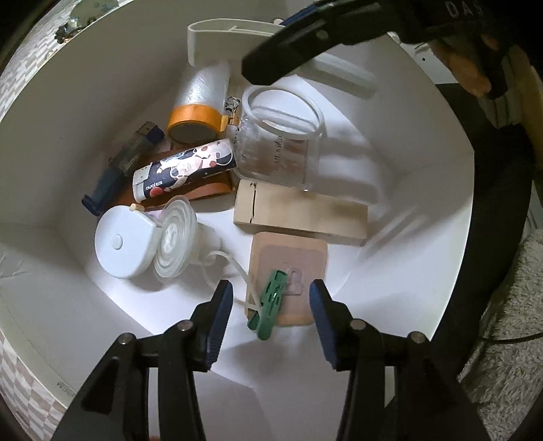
With only rightward moves allowed in the camera's view, which of the patterned tube or the green clip should be moved to close the gap between them? the patterned tube
If this photo were rotated 180 degrees, which would then sit nearer the top edge, the orange-capped roll or the wooden block located at 299,217? the wooden block
To push the green clip away from the patterned tube, should I put my hand on the right or left side of the green clip, as seen from the camera? left
Is the part of the white round case located at 122,244 lost if only the left half of the frame is kept? no
Which half of the photo should I crop off to remove the part of the white round case located at 122,244, right or left? left
Going sideways from the right border of the picture to the wooden block located at 299,217, would the path cross the orange-capped roll's horizontal position? no
